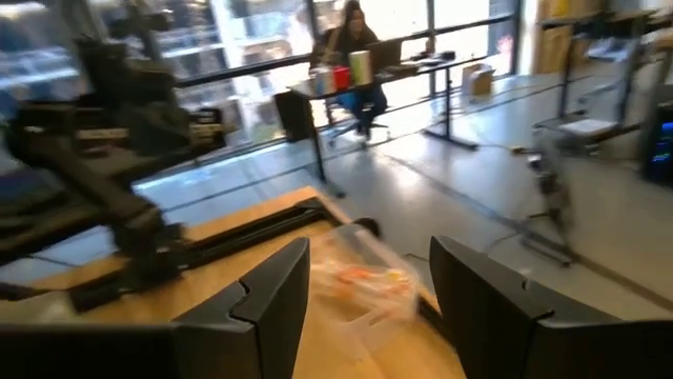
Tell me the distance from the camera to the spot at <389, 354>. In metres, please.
0.46
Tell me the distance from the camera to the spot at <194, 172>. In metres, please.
3.54
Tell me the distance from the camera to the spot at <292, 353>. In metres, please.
0.08
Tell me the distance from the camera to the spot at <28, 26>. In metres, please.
2.56
